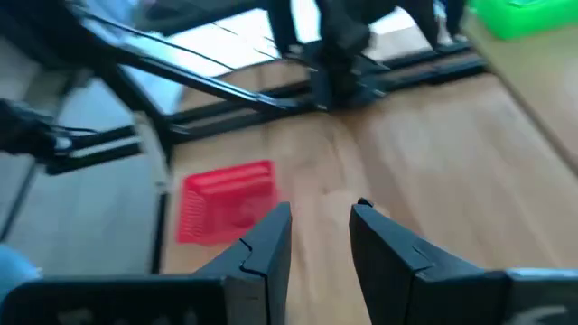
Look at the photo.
Q: How big is the sideways gap from the hand to the green basket near (515,18), and which way? (Unit: centimetres)
A: Roughly 25.8 cm right.
Q: Which way must you shift to be aligned with the red basket near (229,194): left or right?
A: For the red basket near (229,194), it's left.
Q: in my own camera frame should I move up or down so I'm pointing straight at the green basket near (515,18)
A: Up, in the image.
Q: How far should the end effector advance along its axis to be level with the green basket near (515,18)? (Unit: centimetres)
A: The green basket near (515,18) is 29.7 cm ahead.
